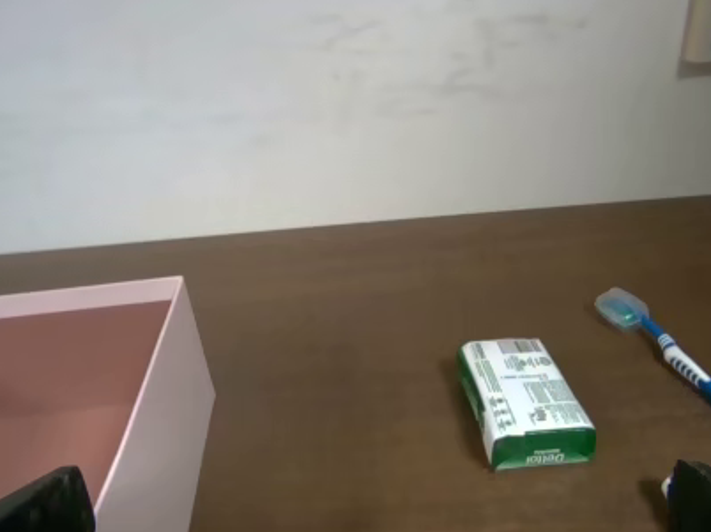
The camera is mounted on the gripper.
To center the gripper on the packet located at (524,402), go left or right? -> Right
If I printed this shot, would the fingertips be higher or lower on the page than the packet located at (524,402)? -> Lower
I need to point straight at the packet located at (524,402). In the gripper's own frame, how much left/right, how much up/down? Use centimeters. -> Right: 8.8 centimeters and down: 11.9 centimeters
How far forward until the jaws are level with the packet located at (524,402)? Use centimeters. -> 19.3 centimeters
